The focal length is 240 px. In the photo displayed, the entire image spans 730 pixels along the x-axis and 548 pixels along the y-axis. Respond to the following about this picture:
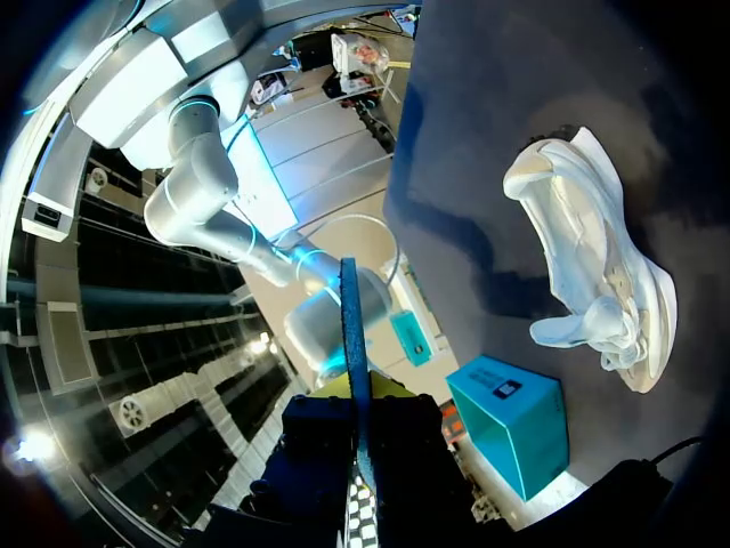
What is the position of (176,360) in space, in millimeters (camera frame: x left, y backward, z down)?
(3724, -3545, 1602)

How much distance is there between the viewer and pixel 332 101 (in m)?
1.58

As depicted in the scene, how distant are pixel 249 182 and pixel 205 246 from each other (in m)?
1.48

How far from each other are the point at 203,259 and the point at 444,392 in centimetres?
634.0

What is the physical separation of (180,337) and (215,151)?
5337mm

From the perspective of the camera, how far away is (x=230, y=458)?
341.5cm

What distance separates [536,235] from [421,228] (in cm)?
43.8

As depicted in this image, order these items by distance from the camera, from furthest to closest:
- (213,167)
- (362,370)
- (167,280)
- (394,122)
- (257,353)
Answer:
(257,353)
(167,280)
(394,122)
(213,167)
(362,370)

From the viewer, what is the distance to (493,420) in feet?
2.10

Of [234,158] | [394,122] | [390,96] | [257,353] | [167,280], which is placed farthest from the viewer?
[257,353]

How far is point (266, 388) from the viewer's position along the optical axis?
5.92 m

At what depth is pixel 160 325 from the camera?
11.459 ft

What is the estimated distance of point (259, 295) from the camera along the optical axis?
6.834 feet

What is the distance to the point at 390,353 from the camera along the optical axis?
7.472 ft

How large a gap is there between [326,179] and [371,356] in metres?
1.79

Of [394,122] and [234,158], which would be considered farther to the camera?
[394,122]

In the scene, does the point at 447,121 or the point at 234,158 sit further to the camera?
the point at 234,158

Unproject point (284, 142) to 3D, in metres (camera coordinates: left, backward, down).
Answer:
(0.837, -2.177, -1.466)

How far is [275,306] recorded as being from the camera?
2.11 metres

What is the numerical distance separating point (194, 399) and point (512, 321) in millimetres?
5264

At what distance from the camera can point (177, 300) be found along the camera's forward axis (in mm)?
3998

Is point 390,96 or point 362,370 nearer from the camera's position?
point 362,370

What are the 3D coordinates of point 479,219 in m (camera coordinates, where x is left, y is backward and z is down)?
(-0.218, -0.405, -0.112)
